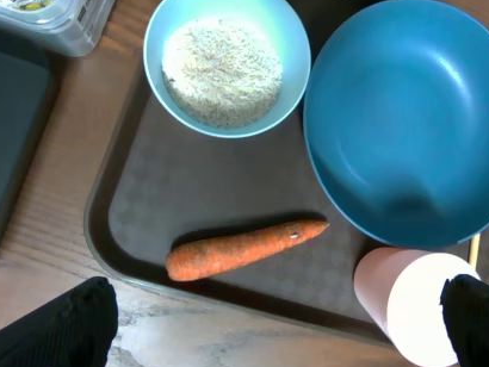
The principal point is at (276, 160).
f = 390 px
Q: position of the orange carrot wrt camera, x right, y down, z forward, units centimetres?
A: [-5.6, 7.2, 28.3]
